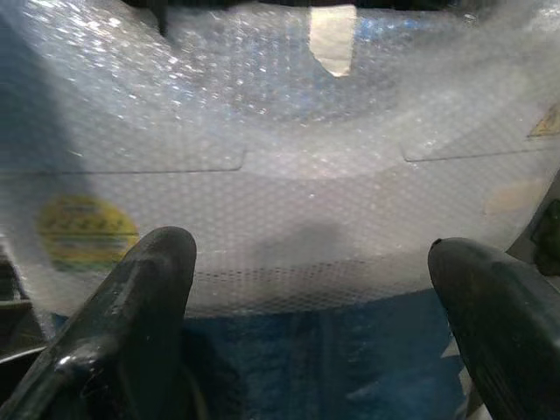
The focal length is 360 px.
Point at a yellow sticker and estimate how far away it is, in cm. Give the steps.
Location: (83, 229)
Edge pixels: (39, 234), (138, 230)
Size in the image = √((138 - 39)² + (234 - 230)²) = 99 px
Physical size ≈ 8.2 cm
Depth = focal length · physical size / size in the image = 360 · 8.2 / 99 = 29.8 cm
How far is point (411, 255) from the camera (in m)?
0.394
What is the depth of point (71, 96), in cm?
24.2
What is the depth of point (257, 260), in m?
0.342
